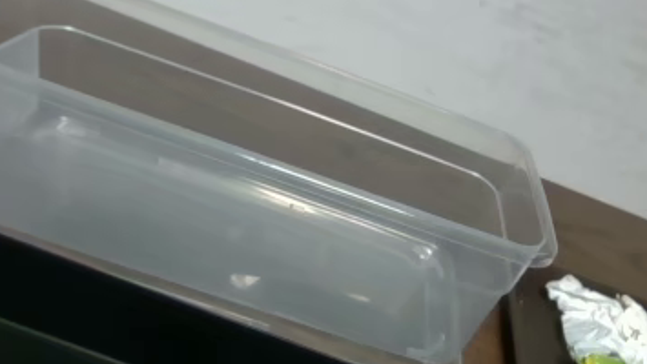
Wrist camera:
Question: Order the spot at 288,4 and the spot at 236,268 by distance to the camera: which is closest?
Answer: spot at 236,268

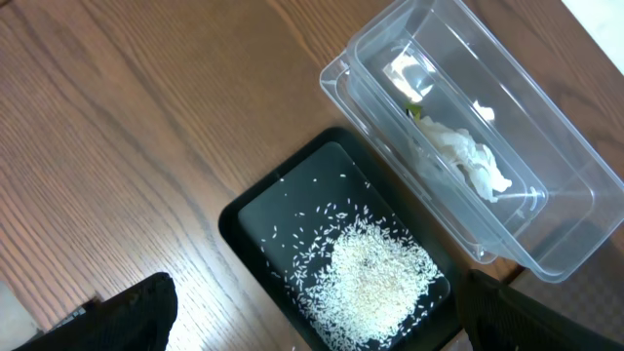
Question: Order the spot at 579,23 and the spot at 124,104 by distance to the camera: which is closest?
Answer: spot at 124,104

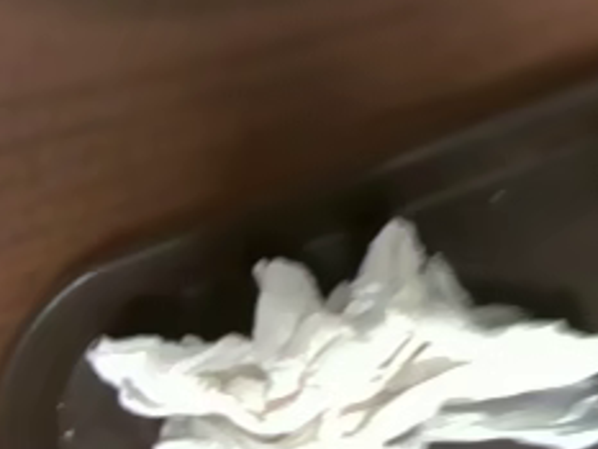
Question: Order the spot at 424,321 and the spot at 427,6 by distance to the camera: which is closest?
Answer: spot at 424,321

